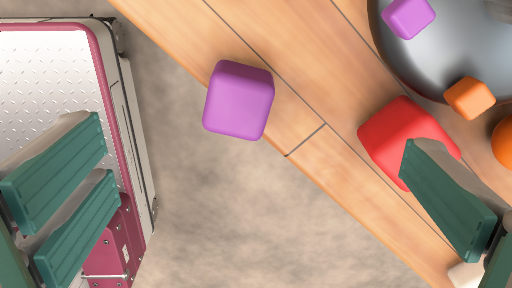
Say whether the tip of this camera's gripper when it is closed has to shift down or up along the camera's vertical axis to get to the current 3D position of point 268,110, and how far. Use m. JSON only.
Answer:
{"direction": "up", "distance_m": 0.032}

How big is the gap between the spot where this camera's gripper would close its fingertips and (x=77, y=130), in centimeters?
6.6

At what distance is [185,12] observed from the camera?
0.830 feet

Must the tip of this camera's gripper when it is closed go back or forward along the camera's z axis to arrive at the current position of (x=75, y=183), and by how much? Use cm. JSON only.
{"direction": "back", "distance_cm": 2.6}

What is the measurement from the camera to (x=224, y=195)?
1307 millimetres

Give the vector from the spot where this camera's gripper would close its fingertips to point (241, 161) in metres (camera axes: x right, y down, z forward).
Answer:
(-0.056, 0.062, 1.097)

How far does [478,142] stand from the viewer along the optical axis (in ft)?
1.015

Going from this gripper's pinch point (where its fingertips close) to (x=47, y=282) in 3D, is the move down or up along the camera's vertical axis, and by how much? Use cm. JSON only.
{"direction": "down", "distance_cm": 3.6}

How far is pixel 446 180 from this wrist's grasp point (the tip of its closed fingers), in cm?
6.8

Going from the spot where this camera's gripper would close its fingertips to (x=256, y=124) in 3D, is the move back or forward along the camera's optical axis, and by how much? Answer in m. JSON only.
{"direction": "forward", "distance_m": 0.112}

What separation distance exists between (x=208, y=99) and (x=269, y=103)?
46 mm

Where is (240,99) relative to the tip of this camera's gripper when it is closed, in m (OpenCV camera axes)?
(-0.012, -0.039, 0.102)

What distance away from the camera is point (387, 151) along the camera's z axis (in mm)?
250

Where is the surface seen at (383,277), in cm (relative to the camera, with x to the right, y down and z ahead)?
(61.8, 64.7, 154.4)

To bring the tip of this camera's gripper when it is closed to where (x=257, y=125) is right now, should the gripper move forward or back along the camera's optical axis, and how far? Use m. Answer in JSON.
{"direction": "forward", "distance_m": 0.112}

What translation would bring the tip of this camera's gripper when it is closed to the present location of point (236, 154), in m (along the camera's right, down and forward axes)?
(-0.075, 0.034, 1.083)

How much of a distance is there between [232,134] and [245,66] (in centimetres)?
5.7

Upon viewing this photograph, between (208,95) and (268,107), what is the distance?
0.046 meters

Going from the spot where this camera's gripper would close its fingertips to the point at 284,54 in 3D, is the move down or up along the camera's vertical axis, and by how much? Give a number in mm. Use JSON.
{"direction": "up", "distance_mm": 82}

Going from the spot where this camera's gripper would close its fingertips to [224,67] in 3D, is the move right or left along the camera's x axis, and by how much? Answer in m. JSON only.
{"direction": "left", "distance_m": 0.024}
